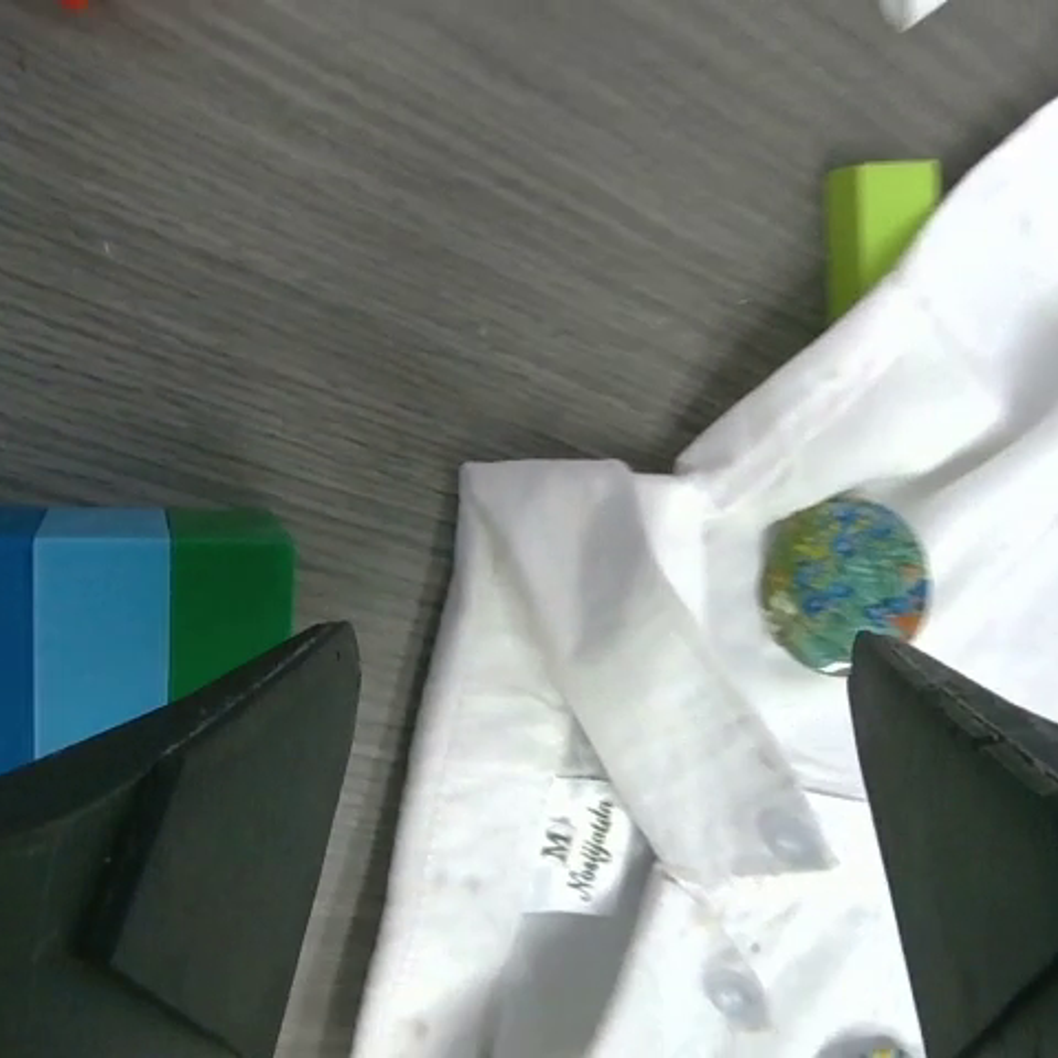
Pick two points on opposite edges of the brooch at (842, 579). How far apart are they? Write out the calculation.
Real size ≈ 4.3 cm
Endpoints: (766, 623), (918, 537)
Apparent size = √((918 − 766)² + (623 − 537)²) = 175 px
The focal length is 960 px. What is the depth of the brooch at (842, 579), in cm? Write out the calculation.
Depth = focal length × real size ÷ apparent size = 960 × 4.3 ÷ 175 = 23.6 cm
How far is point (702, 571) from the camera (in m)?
0.216
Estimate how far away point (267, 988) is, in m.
0.113
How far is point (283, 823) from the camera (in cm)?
11.8
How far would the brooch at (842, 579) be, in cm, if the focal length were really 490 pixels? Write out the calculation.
Depth = focal length × real size ÷ apparent size = 490 × 4.3 ÷ 175 = 12.0 cm
